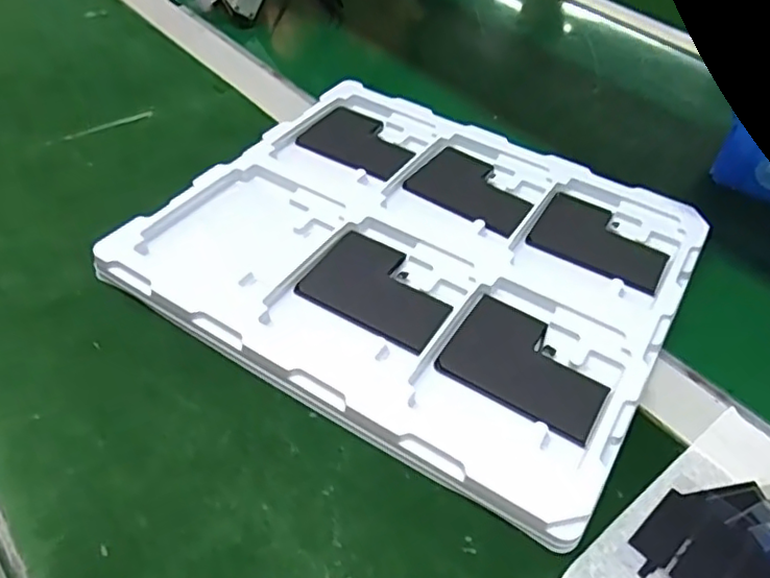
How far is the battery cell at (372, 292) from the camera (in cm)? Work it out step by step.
Edges: (320, 259), (444, 321)
Physical span ≈ 8.7 cm
Span in pixels = √((444 - 320)² + (321 - 259)²) = 139 px
Focal length ≈ 630 px
Distance from the camera = focal length × physical span / span in pixels = 630 × 8.7 / 139 = 39.4 cm
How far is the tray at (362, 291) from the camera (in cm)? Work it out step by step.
Edges: (99, 240), (587, 527)
Physical span ≈ 38.0 cm
Span in pixels = √((587 - 99)² + (527 - 240)²) = 566 px
Distance from the camera = focal length × physical span / span in pixels = 630 × 38.0 / 566 = 42.3 cm
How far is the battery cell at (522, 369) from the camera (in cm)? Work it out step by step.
Edges: (457, 328), (601, 405)
Physical span ≈ 9.3 cm
Span in pixels = √((601 - 457)² + (405 - 328)²) = 163 px
Distance from the camera = focal length × physical span / span in pixels = 630 × 9.3 / 163 = 35.9 cm
